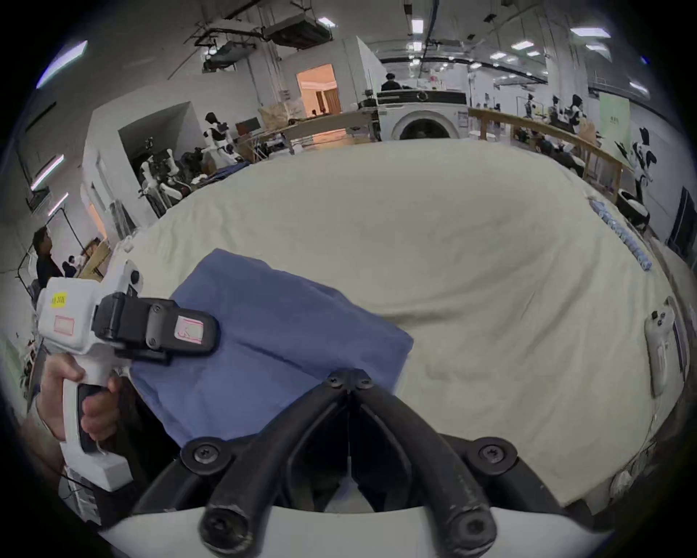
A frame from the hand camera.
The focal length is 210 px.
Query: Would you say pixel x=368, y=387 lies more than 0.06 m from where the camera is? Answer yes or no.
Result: yes
